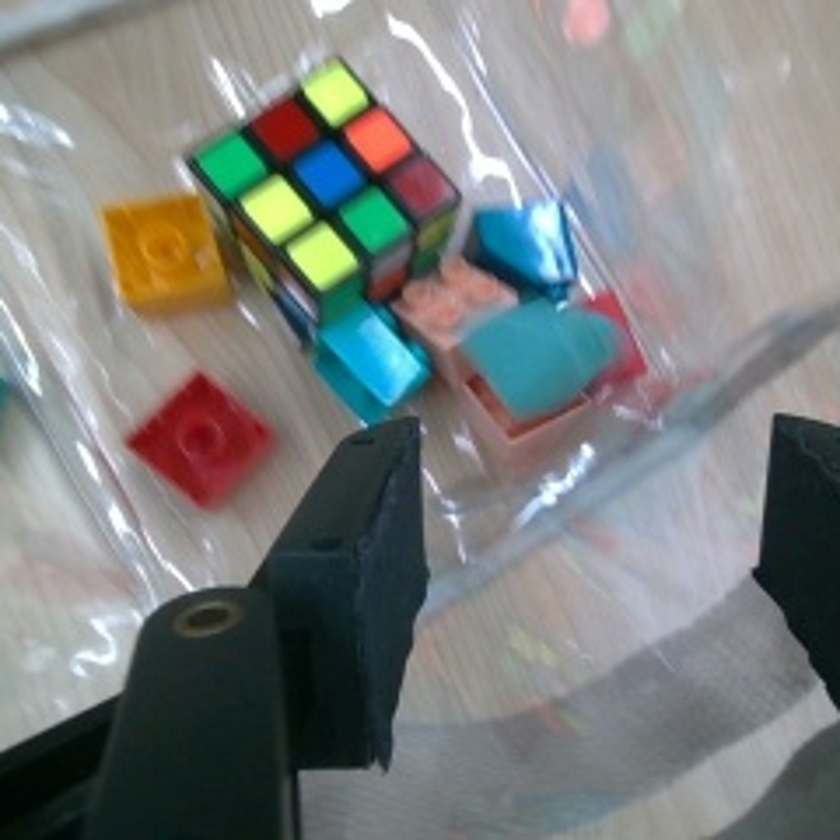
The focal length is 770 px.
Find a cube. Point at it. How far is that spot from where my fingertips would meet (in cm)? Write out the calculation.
Where the fingertips would meet: pixel (591, 464), depth ≈ 11.2 cm
Cube: pixel (323, 169), depth ≈ 21.7 cm
Ahead = object depth - fingertip depth = 21.7 - 11.2 = 10.5 cm
Right of the fingertips ≈ -6.8 cm
Down from the fingertips ≈ -7.8 cm
Straight-line distance = √(ahead² + right² + down²) = √(10.5² + (-6.8)² + (-7.8)²) = 14.7 cm
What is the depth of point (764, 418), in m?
0.302
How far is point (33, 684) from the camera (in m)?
0.228
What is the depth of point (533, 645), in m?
0.265
